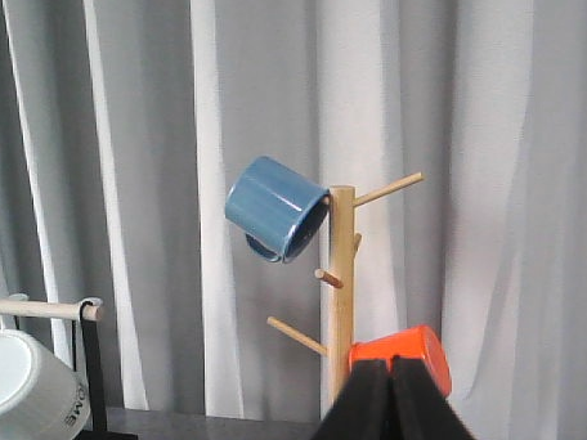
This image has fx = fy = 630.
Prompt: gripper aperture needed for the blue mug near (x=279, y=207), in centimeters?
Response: 7.9

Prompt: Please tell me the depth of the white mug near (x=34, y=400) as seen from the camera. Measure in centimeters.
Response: 51.9

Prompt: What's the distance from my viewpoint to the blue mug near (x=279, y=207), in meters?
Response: 0.537

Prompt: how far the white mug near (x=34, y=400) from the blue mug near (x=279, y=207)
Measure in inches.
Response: 9.9

